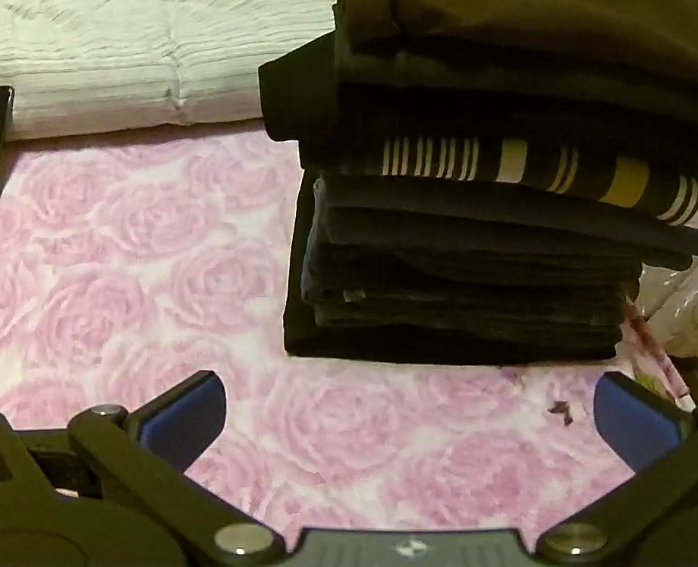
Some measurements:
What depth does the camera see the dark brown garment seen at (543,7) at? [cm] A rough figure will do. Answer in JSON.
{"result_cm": 34}
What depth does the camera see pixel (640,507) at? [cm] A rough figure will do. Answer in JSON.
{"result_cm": 6}
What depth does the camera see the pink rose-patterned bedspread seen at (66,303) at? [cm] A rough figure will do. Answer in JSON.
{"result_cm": 59}
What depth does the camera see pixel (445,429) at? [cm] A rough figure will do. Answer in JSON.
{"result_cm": 56}
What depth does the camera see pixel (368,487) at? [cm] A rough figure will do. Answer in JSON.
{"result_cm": 52}
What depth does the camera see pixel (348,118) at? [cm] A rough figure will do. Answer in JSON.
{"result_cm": 38}
